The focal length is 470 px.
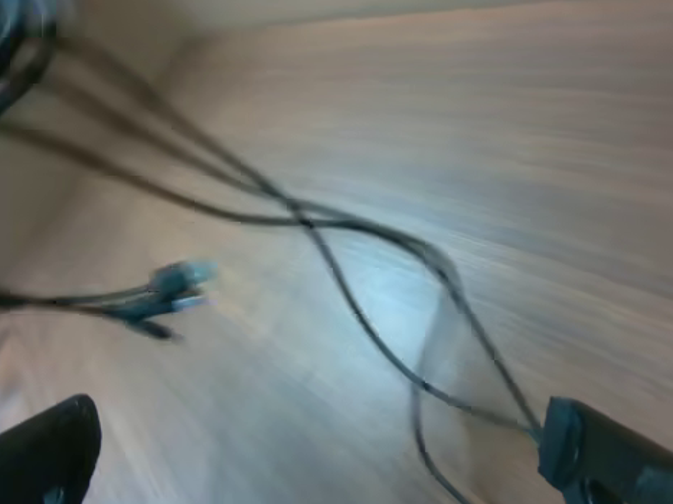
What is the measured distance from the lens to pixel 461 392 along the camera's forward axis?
28.2cm

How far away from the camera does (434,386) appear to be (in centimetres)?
29.3

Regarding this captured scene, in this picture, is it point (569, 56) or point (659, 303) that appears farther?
point (569, 56)

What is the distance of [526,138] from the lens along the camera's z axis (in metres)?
0.351

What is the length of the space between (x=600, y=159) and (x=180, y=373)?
38.1cm

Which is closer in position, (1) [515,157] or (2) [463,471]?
(2) [463,471]

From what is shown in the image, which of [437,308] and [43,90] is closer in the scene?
[437,308]

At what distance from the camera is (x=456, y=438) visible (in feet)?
0.887

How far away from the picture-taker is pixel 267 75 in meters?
0.644

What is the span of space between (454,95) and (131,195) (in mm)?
492

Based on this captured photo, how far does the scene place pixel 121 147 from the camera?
0.817m

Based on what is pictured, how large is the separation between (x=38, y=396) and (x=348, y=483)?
1.440 feet

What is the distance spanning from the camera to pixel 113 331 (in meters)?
0.526

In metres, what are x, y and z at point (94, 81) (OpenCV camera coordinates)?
(-0.430, -0.303, 0.815)

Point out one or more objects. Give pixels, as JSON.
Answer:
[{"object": "cables", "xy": [306, 219]}]

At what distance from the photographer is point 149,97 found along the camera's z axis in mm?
871

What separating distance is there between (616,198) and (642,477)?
0.866ft

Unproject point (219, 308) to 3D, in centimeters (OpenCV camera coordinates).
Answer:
(-11.1, 5.4, 44.3)
